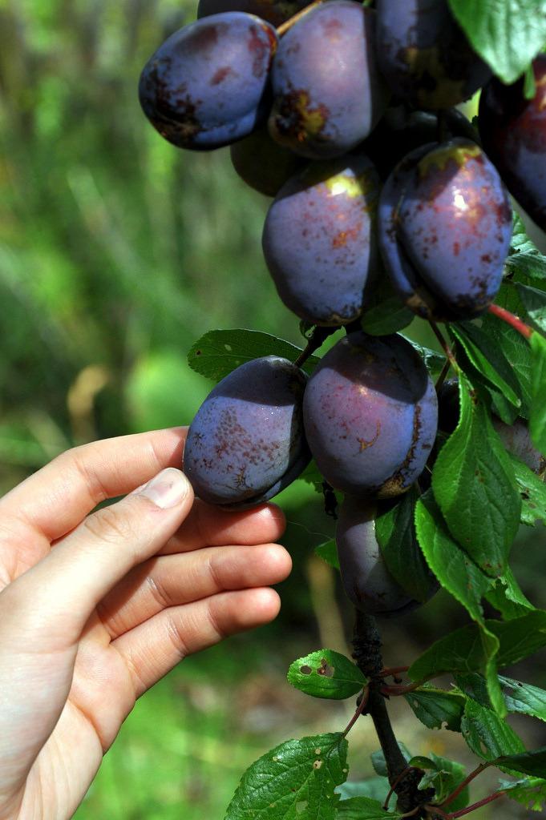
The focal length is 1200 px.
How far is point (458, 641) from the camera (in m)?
0.360
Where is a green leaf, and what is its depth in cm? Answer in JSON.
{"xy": [478, 488], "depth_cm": 34.3}
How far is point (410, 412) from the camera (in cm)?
35.3
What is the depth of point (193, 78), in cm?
31.7
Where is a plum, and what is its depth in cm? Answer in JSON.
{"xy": [446, 230], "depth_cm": 31.2}
